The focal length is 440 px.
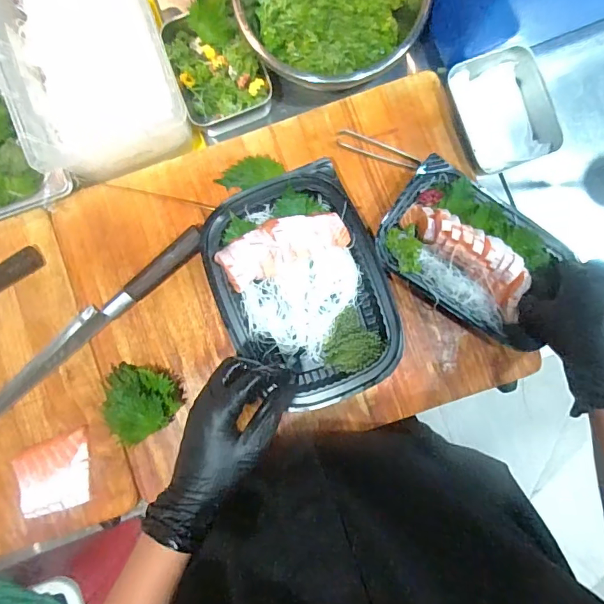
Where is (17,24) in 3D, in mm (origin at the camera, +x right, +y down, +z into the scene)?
(-310, -303, 477)

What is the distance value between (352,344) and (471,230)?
18.1 cm

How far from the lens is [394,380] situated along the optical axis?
51.6 centimetres

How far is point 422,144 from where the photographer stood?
1.682 ft

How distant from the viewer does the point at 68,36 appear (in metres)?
0.52

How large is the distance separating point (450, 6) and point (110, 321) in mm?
525

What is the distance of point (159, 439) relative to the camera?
53.1 centimetres

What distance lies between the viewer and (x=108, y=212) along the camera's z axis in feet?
1.72

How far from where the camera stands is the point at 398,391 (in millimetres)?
515

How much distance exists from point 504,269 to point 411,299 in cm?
10.4

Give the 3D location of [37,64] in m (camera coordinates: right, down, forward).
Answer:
(-0.301, -0.271, 0.499)

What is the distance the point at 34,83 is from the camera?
1.585 ft

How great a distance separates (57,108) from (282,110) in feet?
0.88

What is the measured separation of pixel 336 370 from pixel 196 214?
24.7cm

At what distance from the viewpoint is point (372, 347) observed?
0.49m

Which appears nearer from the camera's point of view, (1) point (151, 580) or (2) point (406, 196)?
(1) point (151, 580)

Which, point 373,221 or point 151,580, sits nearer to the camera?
point 151,580

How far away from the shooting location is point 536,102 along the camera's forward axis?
51.5 centimetres

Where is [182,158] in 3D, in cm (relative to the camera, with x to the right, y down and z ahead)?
(-14.1, -17.0, 52.0)

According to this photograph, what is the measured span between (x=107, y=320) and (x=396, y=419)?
1.167 feet
